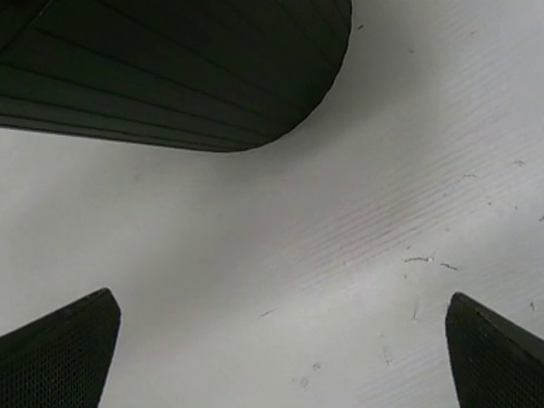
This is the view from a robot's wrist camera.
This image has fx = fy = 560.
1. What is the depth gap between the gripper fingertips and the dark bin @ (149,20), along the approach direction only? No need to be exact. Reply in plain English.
Counting only the direction the gripper points, the dark bin @ (149,20) is ahead of the jaw tips by 0.09 m.
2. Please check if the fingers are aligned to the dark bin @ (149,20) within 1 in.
No.
